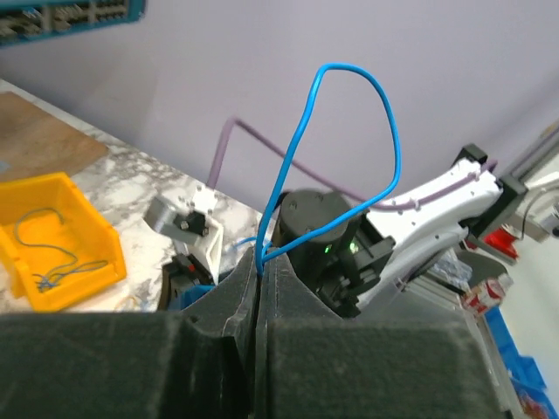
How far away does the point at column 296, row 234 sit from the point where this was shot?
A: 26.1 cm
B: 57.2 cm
A

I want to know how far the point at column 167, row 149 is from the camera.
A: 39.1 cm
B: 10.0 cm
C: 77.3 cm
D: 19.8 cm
C

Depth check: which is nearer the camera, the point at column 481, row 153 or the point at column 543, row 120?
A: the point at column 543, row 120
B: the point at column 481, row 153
B

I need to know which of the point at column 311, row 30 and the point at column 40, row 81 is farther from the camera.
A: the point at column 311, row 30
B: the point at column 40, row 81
B

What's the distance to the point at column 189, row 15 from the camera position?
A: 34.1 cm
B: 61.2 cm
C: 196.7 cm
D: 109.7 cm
B

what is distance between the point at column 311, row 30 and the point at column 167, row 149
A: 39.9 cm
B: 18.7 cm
A

